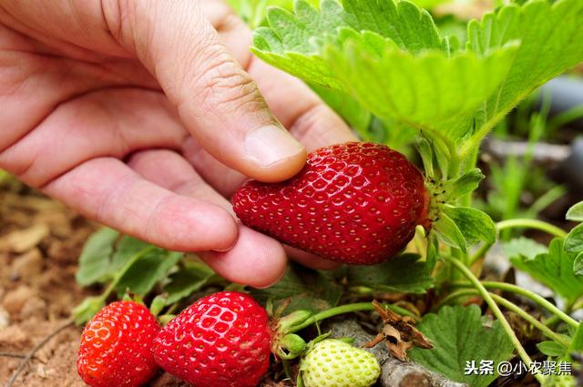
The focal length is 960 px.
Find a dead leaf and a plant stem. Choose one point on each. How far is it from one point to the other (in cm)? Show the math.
Dead leaf: pixel (398, 333), depth ≈ 28.8 cm
Plant stem: pixel (344, 310), depth ≈ 30.7 cm
Gap across the image ≈ 1.6 cm
Depth gap = 30.7 - 28.8 = 1.9 cm
Straight-line distance = sqrt(gap across the image^2 + depth gap^2) = sqrt(1.6^2 + 1.9^2) = 2.5 cm
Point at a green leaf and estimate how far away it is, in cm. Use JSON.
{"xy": [417, 80], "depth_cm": 24.2}
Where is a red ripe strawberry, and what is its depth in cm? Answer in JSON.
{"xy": [342, 204], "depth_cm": 28.4}
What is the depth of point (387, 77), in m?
0.242
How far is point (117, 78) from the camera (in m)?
0.389
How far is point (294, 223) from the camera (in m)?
0.292
